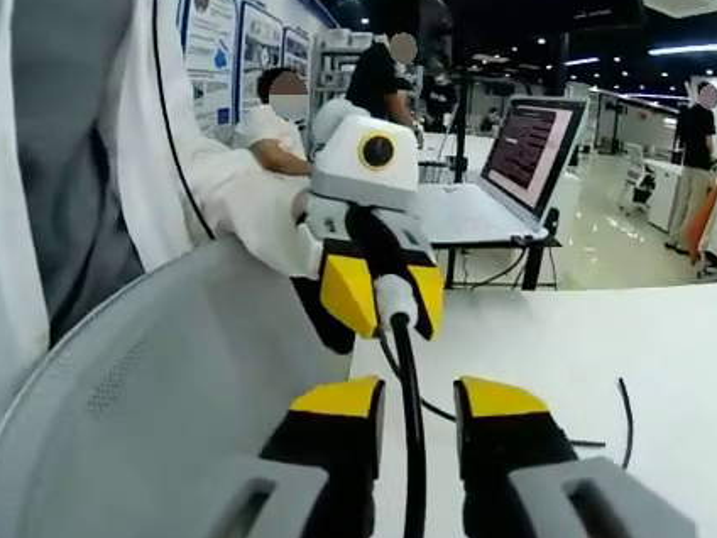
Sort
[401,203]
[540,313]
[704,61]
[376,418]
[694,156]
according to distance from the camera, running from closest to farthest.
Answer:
1. [376,418]
2. [401,203]
3. [540,313]
4. [694,156]
5. [704,61]

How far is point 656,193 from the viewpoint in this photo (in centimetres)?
289.8

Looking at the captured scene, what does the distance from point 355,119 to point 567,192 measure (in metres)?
2.064

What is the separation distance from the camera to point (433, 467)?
342 mm

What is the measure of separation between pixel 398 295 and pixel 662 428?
0.443 meters

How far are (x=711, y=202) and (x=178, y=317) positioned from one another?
313.1cm

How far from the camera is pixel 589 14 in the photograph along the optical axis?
34.0 centimetres

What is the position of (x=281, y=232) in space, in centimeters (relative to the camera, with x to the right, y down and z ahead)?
(-7.0, -3.1, 31.9)

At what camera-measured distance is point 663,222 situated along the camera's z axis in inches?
110.34

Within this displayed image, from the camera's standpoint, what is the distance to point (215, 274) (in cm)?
32.2

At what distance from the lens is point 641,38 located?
2.910m

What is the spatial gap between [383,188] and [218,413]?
240mm

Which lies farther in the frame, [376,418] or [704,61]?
[704,61]

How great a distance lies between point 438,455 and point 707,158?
3.526m

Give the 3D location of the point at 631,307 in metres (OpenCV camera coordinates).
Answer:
(0.554, 0.099, 0.579)

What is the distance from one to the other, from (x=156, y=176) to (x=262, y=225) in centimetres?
11.1

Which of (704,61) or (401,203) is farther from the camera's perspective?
(704,61)

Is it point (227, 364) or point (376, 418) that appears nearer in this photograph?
point (376, 418)

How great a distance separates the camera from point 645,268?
2200mm

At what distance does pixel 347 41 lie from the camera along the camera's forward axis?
4.017m

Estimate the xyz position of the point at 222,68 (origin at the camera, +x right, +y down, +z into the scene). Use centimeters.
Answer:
(-100.5, -131.5, 205.9)

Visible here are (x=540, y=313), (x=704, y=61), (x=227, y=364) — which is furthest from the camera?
(x=704, y=61)

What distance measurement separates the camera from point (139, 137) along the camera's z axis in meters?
0.250
